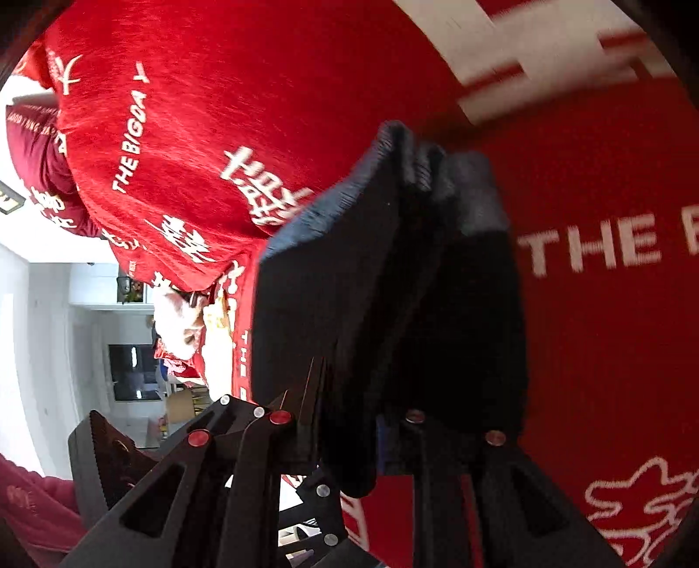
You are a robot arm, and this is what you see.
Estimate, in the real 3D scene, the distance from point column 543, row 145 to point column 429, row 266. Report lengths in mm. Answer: 124 millimeters
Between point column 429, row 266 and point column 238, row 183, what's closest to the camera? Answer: point column 429, row 266
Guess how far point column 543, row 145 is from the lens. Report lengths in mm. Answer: 121 millimeters
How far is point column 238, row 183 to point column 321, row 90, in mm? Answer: 221 millimeters
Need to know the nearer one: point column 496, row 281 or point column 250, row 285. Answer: point column 496, row 281
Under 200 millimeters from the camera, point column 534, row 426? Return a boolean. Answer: true
